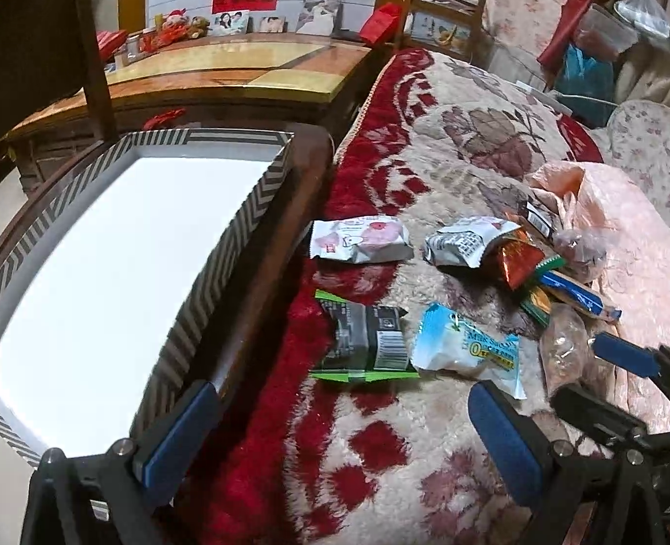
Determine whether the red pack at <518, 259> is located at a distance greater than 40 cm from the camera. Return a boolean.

False

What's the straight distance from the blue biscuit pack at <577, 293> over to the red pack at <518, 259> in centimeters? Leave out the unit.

6.7

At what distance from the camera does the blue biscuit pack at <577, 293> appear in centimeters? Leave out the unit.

18.7

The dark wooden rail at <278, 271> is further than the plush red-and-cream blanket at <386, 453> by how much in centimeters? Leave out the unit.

6.2

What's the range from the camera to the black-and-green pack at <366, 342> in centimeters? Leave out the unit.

16.4

